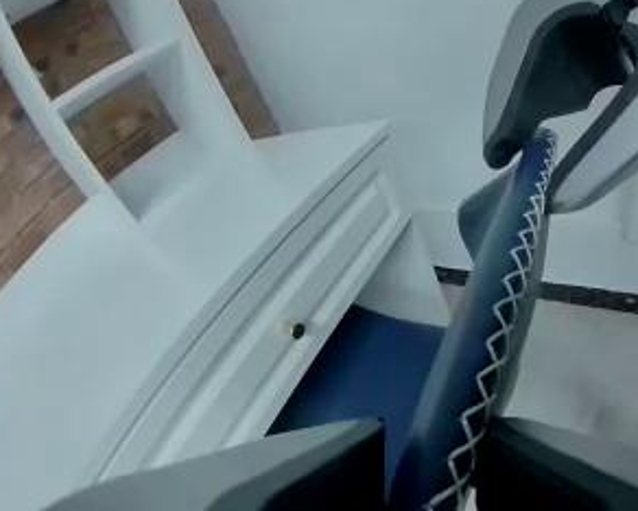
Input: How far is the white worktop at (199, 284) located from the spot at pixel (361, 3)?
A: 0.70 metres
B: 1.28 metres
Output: A
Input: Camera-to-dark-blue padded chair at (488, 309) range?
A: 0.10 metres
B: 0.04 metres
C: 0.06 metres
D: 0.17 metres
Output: A
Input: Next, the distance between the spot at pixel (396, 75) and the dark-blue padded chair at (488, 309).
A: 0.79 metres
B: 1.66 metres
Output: A
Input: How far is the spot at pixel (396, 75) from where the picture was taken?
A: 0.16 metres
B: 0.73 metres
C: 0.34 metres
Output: B
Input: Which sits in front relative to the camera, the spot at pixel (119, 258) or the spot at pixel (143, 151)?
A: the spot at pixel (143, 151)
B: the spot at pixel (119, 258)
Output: B
